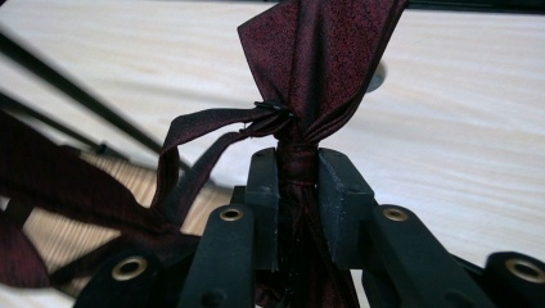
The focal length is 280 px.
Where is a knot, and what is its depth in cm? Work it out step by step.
Location: (297, 154)
Edges: (297, 144), (297, 184)
Size in pixels = 184 − 144 = 40 px
Actual size ≈ 1.4 cm
Distance = focal length × actual size ÷ size in pixels = 280 × 1.4 ÷ 40 = 9.8 cm
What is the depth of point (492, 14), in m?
0.253
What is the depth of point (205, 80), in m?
0.284
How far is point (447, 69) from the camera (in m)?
0.237
